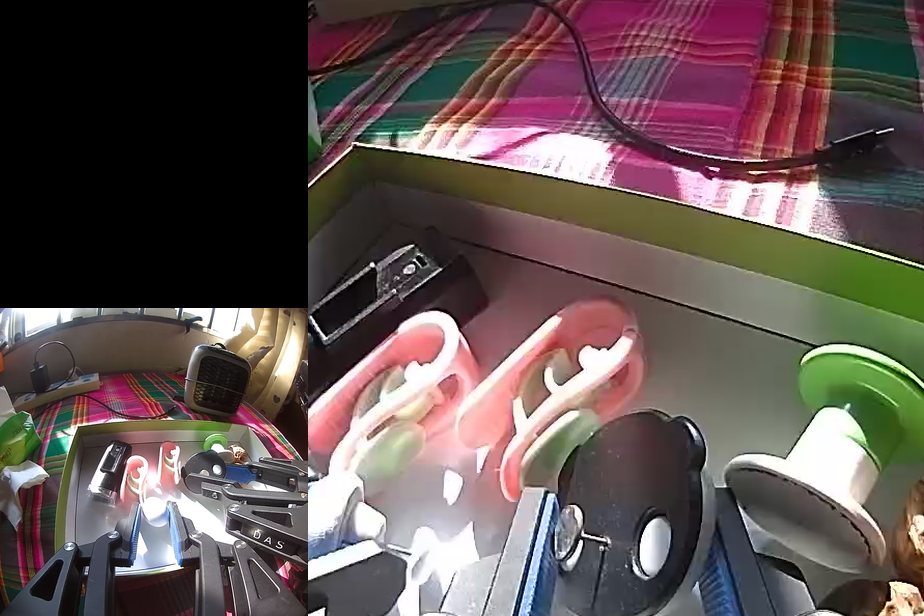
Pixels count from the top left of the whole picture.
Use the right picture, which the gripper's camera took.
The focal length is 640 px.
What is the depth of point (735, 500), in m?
0.106
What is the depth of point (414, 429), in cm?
14.6
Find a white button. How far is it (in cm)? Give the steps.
Location: (655, 548)
Edge pixels: (648, 577), (660, 515)
Size in the image = sqrt((660 - 648)**2 + (577 - 515)**2) = 63 px
Real size ~ 1.0 cm
Depth = focal length * real size / size in the image = 640 * 1.0 / 63 = 10.2 cm
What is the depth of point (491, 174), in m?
0.163
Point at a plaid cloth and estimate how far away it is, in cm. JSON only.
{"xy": [729, 47], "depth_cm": 25.4}
